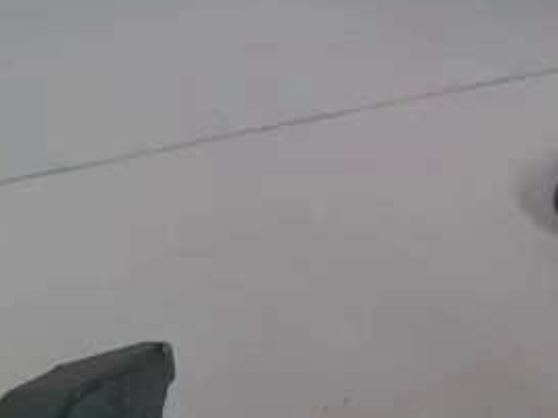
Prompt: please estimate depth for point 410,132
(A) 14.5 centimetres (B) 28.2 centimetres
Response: (B)

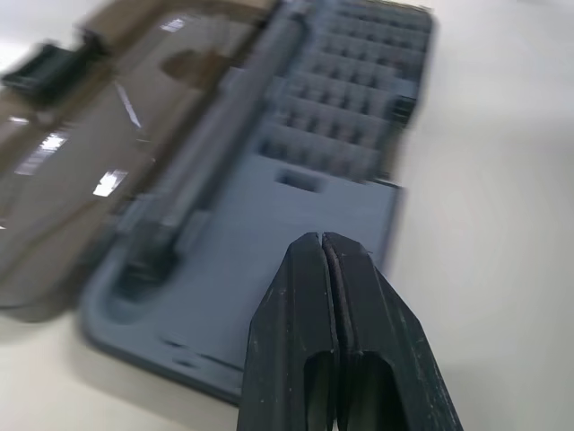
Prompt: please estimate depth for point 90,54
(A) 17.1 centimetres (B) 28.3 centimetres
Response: (A)

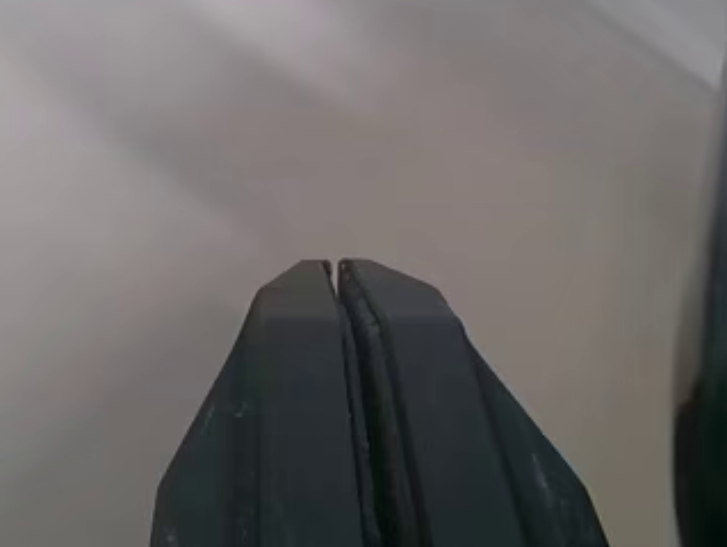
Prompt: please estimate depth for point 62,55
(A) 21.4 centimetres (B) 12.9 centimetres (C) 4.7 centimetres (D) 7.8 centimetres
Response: (B)

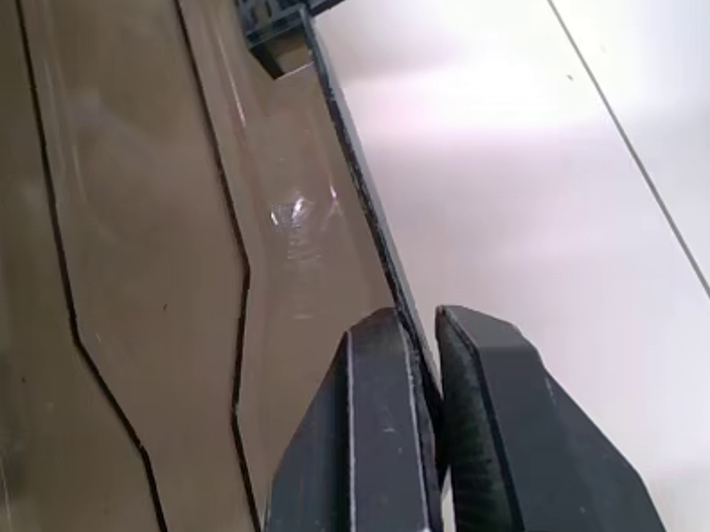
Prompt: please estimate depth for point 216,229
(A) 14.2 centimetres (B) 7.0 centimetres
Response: (A)

